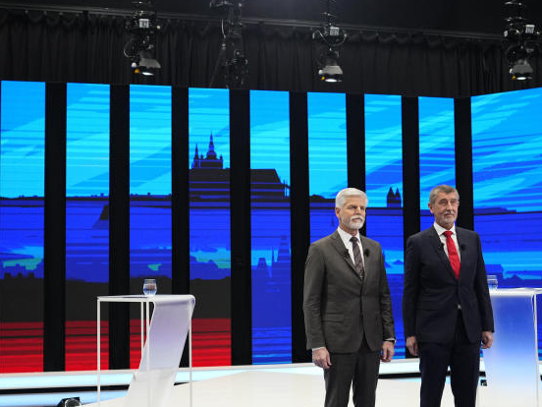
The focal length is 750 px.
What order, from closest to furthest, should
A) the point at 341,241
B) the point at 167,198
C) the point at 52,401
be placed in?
1. the point at 341,241
2. the point at 52,401
3. the point at 167,198

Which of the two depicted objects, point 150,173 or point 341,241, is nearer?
point 341,241

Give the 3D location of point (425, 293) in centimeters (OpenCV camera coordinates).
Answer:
(78, 46, 393)

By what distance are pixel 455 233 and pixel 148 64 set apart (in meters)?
3.26

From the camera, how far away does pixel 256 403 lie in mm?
5152

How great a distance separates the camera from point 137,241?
24.6ft

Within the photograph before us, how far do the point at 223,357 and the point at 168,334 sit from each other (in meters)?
3.81

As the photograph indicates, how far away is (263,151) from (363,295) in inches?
172

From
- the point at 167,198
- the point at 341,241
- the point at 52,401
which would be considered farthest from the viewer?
the point at 167,198

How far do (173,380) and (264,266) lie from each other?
3809 millimetres

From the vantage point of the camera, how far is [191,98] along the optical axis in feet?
25.3

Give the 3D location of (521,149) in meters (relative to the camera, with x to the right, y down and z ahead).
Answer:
(2.61, -0.56, 8.13)

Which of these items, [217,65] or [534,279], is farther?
[534,279]

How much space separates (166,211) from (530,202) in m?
3.79

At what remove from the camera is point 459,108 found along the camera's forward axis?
869 centimetres

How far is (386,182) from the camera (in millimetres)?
8460

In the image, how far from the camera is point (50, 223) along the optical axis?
7313 millimetres

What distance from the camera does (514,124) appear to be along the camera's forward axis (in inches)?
321

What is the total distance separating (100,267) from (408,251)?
415cm

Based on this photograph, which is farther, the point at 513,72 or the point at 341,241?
the point at 513,72

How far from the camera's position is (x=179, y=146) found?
772 centimetres

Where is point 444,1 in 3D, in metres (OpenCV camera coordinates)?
(1.97, -2.31, 8.75)

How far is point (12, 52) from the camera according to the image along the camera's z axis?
24.1ft
